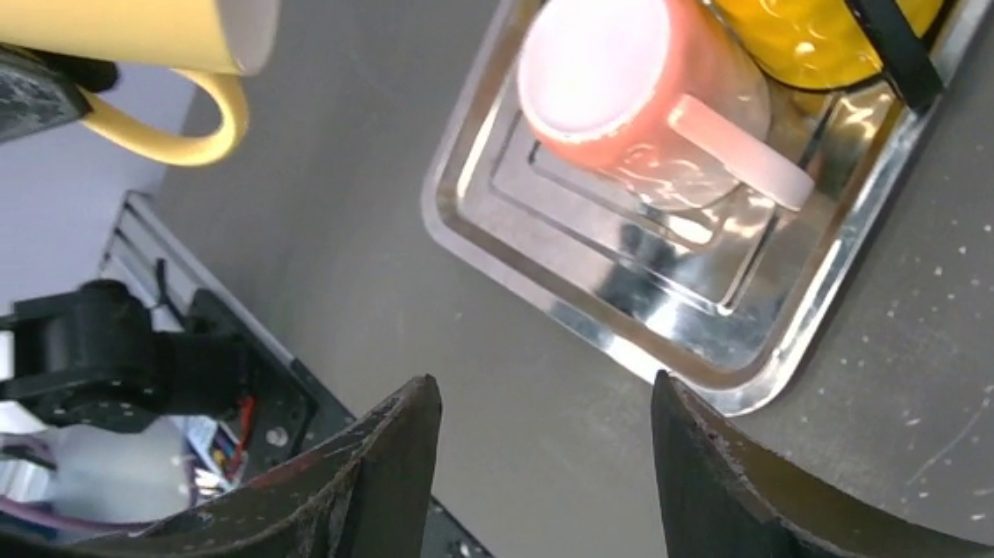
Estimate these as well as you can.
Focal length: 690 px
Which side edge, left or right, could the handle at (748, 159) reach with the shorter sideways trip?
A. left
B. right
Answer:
B.
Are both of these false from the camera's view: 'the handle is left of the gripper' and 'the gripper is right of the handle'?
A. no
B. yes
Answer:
B.
